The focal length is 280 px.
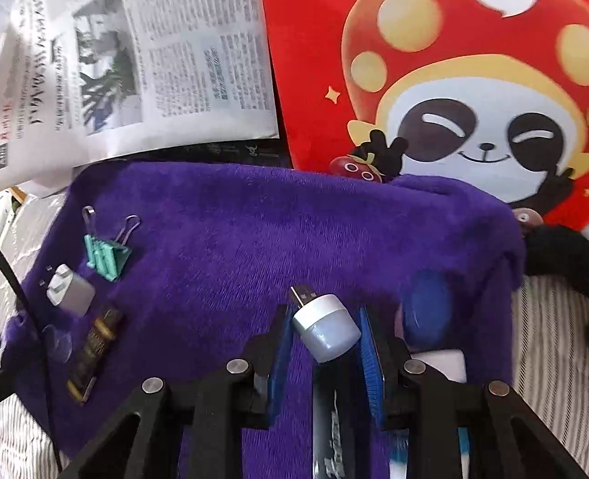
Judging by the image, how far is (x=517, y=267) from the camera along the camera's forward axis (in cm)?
11.1

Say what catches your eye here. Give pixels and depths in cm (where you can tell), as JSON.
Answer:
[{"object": "small USB light", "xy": [324, 328], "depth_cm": 10.4}, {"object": "black pen", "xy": [331, 438], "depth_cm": 10.5}, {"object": "cloth", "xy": [237, 241], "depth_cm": 17.7}, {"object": "white tube", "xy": [439, 364]}, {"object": "clip", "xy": [106, 255], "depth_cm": 17.0}]

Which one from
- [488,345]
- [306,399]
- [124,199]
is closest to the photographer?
[488,345]

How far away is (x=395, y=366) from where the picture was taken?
79 millimetres

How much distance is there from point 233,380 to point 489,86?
5.86 inches

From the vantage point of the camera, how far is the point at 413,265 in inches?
5.76

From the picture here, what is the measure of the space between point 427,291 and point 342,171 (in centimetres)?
8.8

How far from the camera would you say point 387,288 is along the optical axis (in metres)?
0.15

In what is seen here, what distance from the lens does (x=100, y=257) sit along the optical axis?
17.2 centimetres

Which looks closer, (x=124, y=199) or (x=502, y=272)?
(x=502, y=272)

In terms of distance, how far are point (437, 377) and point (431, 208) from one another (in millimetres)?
92

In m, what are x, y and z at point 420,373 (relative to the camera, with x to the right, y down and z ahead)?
(0.037, 0.041, 0.072)

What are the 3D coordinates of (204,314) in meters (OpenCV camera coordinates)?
(-0.054, 0.044, 0.156)

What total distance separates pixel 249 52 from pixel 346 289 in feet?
0.46

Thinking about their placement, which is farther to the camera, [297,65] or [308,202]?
[308,202]

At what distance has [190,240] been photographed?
183 mm

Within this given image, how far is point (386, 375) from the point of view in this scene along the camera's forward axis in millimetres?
75

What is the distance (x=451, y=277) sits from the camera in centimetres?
13.9
